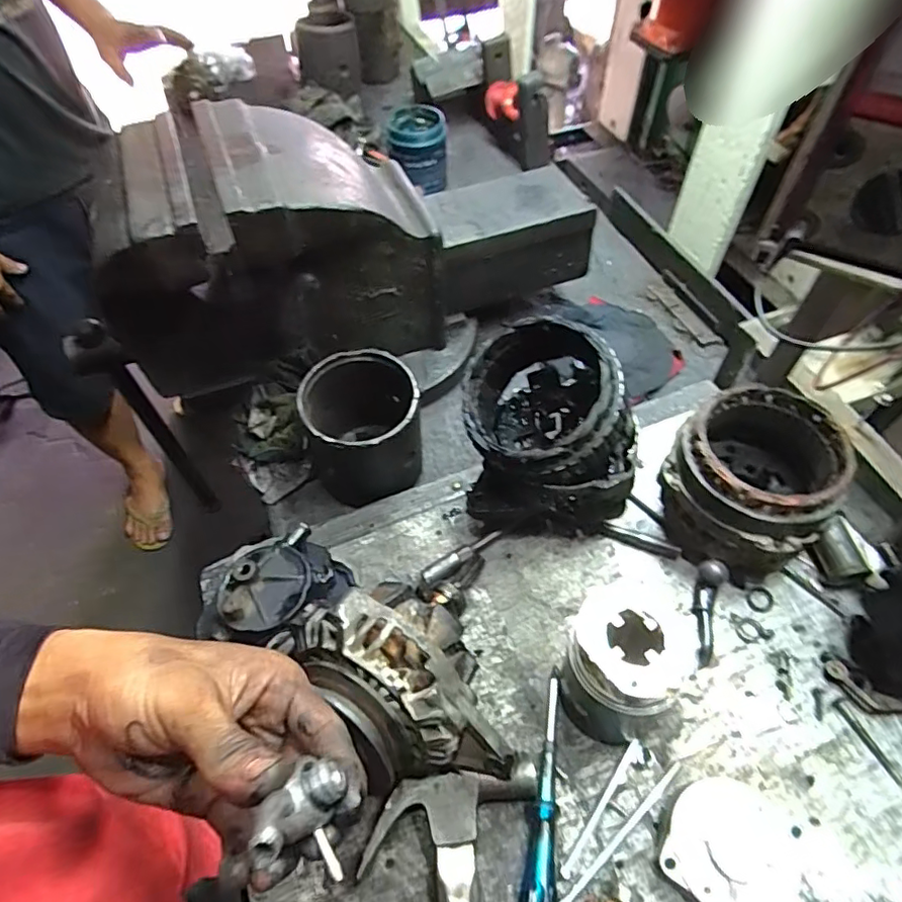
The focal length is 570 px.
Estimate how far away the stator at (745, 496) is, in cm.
48.7
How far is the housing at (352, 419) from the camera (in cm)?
55.3
